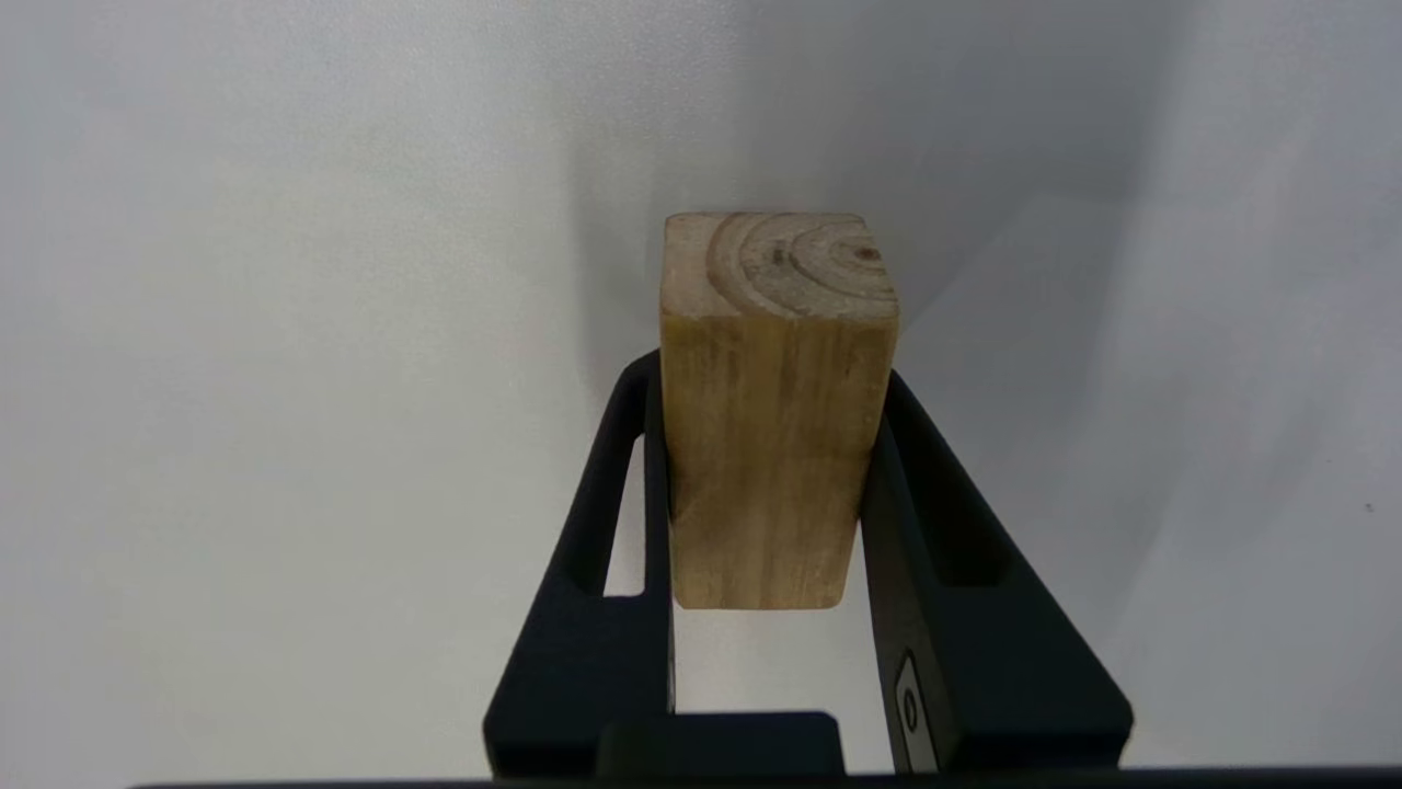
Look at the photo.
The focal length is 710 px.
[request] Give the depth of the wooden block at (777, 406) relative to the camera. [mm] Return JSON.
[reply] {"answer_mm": 93}
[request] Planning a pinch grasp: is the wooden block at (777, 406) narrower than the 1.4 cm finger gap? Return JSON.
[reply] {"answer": false}
